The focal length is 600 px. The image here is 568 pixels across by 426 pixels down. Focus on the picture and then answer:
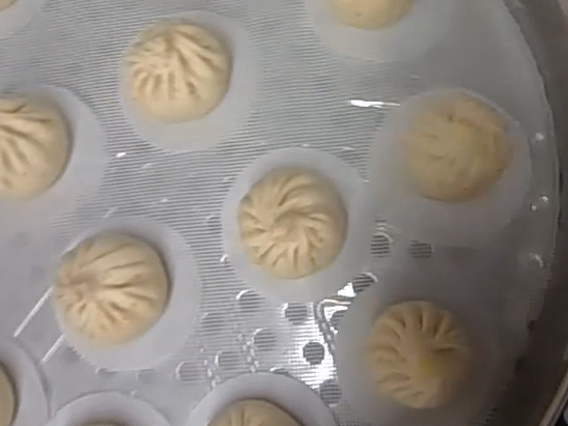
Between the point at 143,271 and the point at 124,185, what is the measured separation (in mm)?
78

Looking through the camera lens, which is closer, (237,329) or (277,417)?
(277,417)

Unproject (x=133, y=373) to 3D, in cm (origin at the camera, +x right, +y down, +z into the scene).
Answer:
(-9.7, 10.4, 38.8)

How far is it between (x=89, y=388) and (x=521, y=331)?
27.1 cm

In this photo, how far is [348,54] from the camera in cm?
40.0

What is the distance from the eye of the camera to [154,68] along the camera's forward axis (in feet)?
1.194

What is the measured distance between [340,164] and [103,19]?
0.200 metres

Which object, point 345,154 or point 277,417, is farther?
point 345,154

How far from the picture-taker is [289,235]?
0.325 metres

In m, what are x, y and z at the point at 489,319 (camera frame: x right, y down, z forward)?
(0.125, 0.065, 0.362)

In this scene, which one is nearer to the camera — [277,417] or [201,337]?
[277,417]

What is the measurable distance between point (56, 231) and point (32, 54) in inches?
5.07

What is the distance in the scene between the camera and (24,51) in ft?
1.422

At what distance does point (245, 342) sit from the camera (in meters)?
0.382

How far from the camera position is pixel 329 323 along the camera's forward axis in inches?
14.77

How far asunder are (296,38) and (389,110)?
0.264 feet

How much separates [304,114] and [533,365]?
20.8 cm

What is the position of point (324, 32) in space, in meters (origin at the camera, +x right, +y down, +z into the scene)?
(0.027, -0.120, 0.404)

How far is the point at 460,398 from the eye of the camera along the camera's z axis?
0.351 metres

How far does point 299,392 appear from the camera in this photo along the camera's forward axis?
373 mm

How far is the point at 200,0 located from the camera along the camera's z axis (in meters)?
0.427
